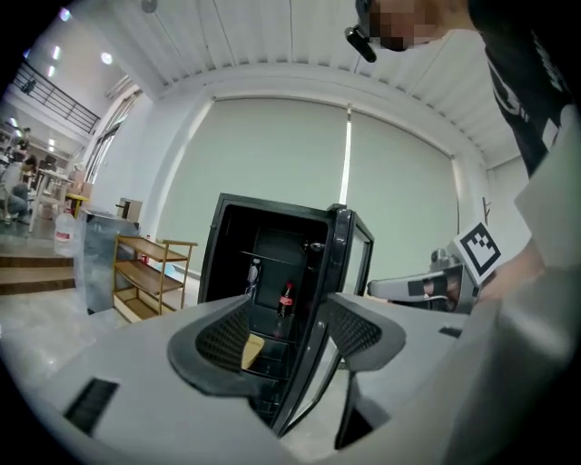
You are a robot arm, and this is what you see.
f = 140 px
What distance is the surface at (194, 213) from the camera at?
roughly 114.5 centimeters
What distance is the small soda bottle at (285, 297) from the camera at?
roughly 58.2 centimeters
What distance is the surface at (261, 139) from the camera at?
roughly 121.9 centimeters
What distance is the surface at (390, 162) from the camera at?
roughly 117.7 centimeters
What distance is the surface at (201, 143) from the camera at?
roughly 123.8 centimeters
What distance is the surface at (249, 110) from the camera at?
roughly 127.9 centimeters
